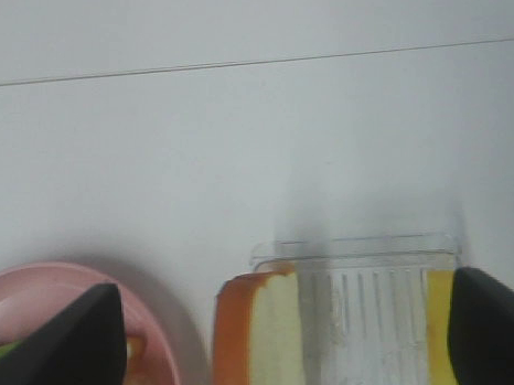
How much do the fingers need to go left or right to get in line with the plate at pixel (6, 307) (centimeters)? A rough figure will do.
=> Maybe 19 centimeters to the left.
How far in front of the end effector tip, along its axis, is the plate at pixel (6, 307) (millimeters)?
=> Roughly 249 millimeters ahead of the tips.
